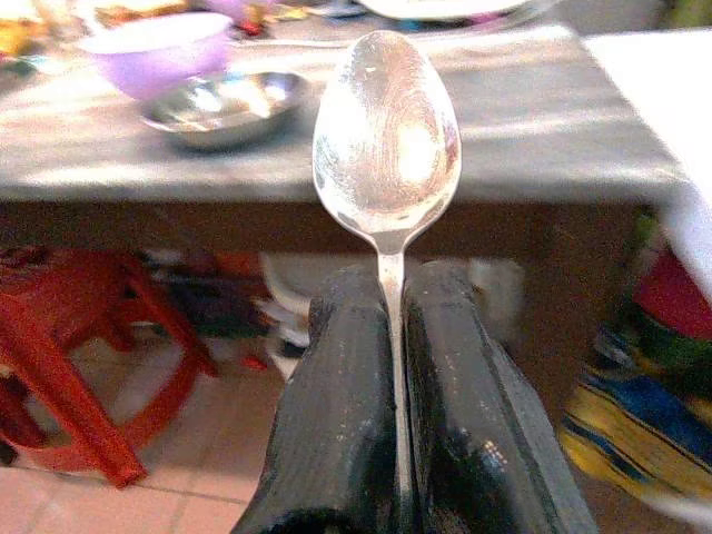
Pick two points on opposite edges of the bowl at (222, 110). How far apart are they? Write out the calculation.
Actual size: about 13.2 cm
Edges: (145, 121), (303, 100)
Size in the image = sqrt((303 - 145)^2 + (121 - 100)^2) = 159 px
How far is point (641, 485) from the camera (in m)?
0.691
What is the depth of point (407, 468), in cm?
7.1
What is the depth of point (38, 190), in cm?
38.0
